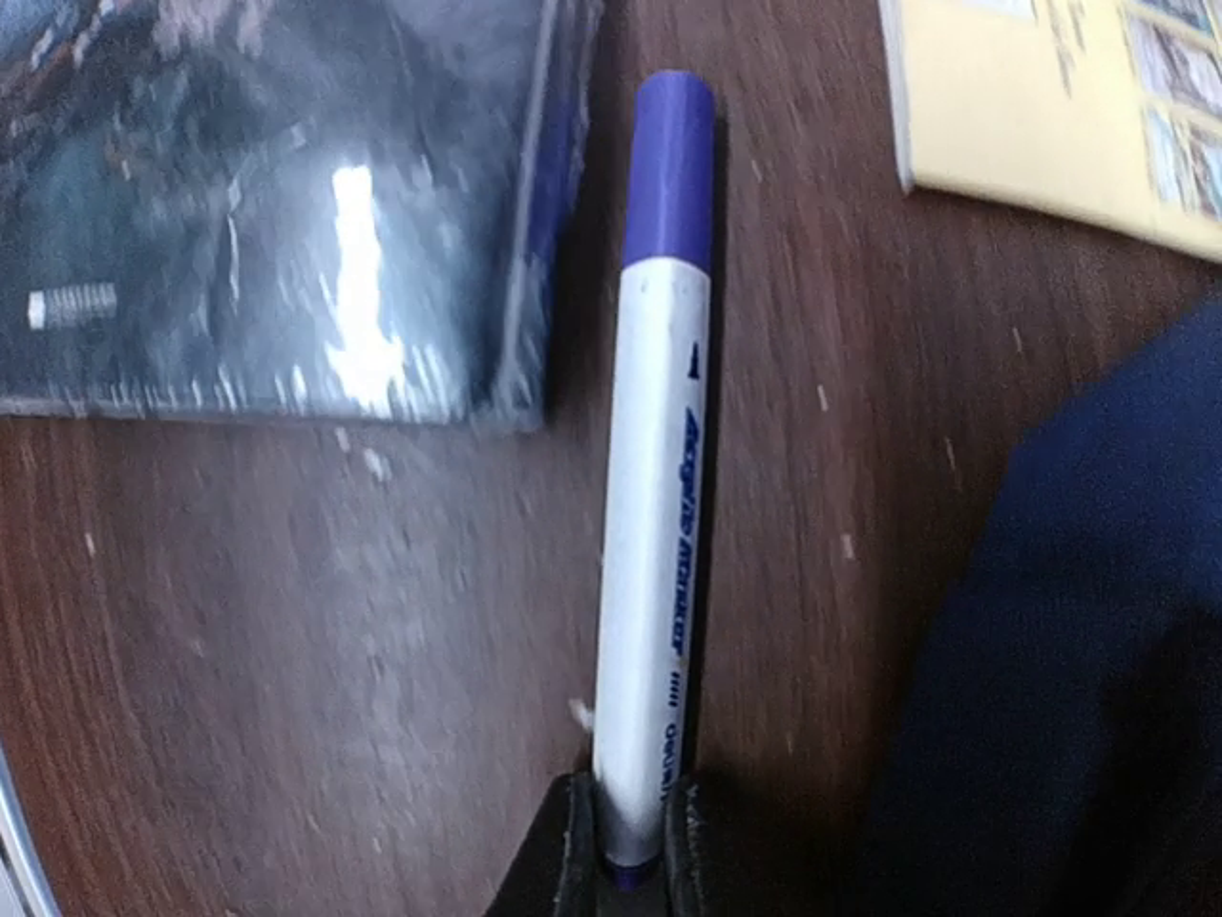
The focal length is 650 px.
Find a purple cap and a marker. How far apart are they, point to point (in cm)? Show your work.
Purple cap: pixel (676, 109), depth ≈ 8.4 cm
Marker: pixel (652, 535), depth ≈ 8.3 cm
Gap in the image plane ≈ 6.0 cm
Depth gap = 8.4 − 8.3 = 0.1 cm
Distance = √(gap in the image plane² + depth gap²) = √(6.0² + 0.1²) = 6.0 cm
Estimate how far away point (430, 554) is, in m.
0.10
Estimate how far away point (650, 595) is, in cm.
8.3
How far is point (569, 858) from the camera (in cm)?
6.8
